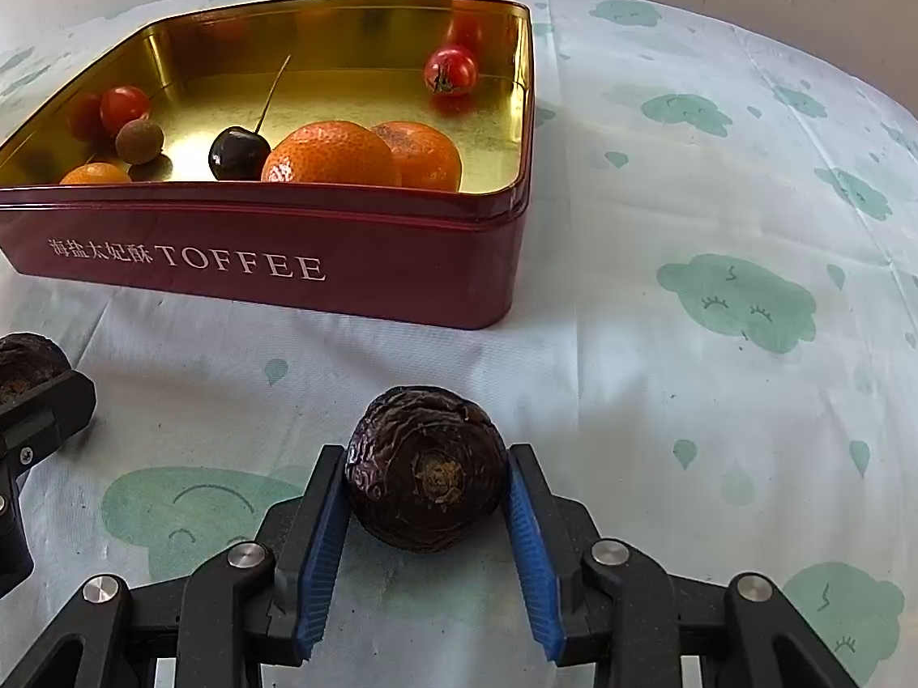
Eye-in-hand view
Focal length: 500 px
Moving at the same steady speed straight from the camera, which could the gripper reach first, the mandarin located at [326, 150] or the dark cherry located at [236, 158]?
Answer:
the mandarin
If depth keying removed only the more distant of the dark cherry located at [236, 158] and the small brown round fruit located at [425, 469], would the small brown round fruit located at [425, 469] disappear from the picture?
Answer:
no
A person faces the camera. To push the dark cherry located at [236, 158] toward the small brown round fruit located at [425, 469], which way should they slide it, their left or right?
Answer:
left
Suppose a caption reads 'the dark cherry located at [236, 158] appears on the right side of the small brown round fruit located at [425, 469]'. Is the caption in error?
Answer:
yes
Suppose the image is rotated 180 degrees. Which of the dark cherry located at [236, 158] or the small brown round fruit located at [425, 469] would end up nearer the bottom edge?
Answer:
the dark cherry
